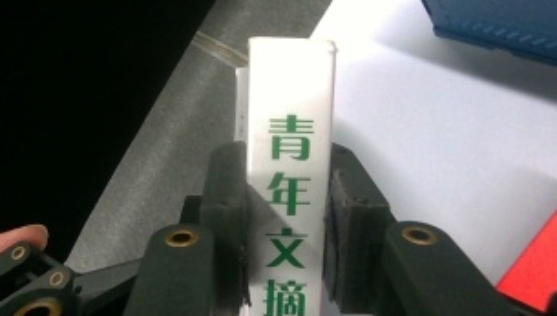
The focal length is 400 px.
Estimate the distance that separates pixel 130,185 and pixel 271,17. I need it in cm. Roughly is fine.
76
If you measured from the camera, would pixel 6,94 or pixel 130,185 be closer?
pixel 6,94
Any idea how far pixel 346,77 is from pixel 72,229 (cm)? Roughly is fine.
117
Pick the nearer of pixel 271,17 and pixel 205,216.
pixel 205,216
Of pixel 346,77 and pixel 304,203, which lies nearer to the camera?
pixel 304,203
